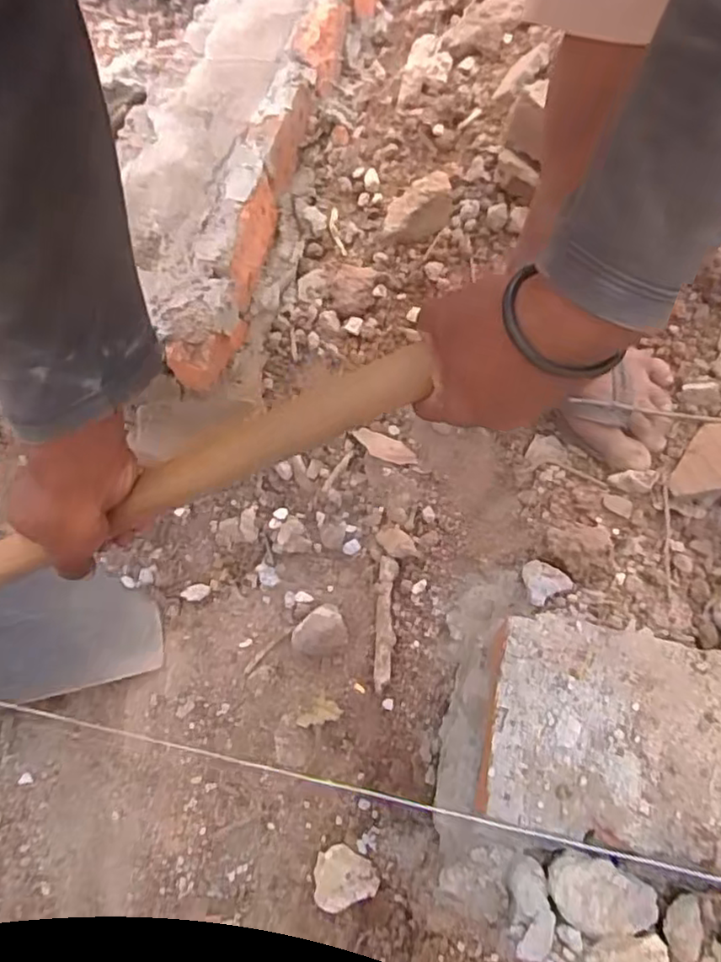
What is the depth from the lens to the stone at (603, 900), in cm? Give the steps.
Opposite edges: (549, 864), (651, 928)
True size across the line of sight ≈ 8.7 cm
Size in pixels = √((651 − 549)² + (928 − 864)²) = 120 px
Focal length ≈ 640 px
Depth = focal length × true size ÷ size in pixels = 640 × 8.7 ÷ 120 = 46.4 cm
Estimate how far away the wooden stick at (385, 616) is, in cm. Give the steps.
Opposite edges: (387, 555), (382, 692)
True size across the line of sight ≈ 14.6 cm
Size in pixels = √((387 − 382)² + (692 − 555)²) = 137 px
Depth = focal length × true size ÷ size in pixels = 640 × 14.6 ÷ 137 = 68.2 cm
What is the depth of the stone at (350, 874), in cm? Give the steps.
Opposite edges: (336, 843), (336, 914)
True size across the line of sight ≈ 6.5 cm
Size in pixels = 914 − 843 = 71 px
Depth = focal length × true size ÷ size in pixels = 640 × 6.5 ÷ 71 = 58.6 cm
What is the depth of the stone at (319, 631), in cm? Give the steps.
Opposite edges: (292, 632), (347, 632)
True size across the line of sight ≈ 6.1 cm
Size in pixels = 347 − 292 = 55 px
Depth = focal length × true size ÷ size in pixels = 640 × 6.1 ÷ 55 = 71.0 cm
